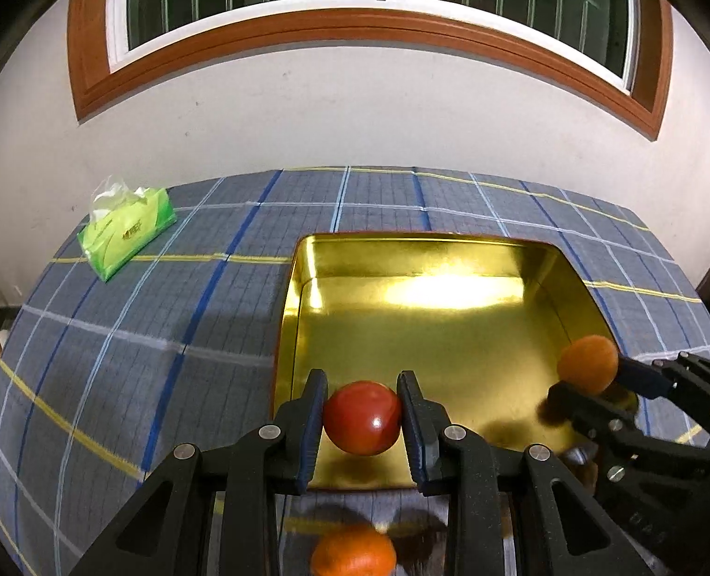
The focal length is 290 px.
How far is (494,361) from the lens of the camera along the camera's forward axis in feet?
0.637

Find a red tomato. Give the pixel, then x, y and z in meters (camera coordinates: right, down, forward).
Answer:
(362, 418), at (0.002, 0.045, 0.092)

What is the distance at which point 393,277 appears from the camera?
250mm

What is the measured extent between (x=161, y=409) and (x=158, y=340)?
6.6 cm

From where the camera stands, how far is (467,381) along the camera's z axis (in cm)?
18.4

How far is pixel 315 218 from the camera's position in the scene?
321mm

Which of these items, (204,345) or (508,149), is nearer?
(204,345)

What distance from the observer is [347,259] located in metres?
0.235

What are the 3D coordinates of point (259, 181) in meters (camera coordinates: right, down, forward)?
(-0.145, -0.163, 0.397)

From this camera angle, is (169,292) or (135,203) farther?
(135,203)

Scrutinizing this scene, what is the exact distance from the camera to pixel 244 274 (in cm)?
25.8

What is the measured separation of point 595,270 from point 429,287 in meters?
0.251

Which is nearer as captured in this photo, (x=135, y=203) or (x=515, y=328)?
(x=515, y=328)

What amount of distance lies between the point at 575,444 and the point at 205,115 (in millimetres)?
729

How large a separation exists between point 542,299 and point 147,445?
1.174 ft

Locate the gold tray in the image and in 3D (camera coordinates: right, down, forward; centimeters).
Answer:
(425, 263), at (6.0, -2.1, 24.2)

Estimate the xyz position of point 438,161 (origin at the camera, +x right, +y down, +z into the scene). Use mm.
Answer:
(172, -267, 540)

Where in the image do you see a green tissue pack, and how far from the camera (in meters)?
[126,231], 0.260 meters

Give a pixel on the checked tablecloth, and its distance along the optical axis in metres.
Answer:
[126,338], 0.203 metres

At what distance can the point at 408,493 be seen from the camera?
13.2 cm

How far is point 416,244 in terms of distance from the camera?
0.743ft
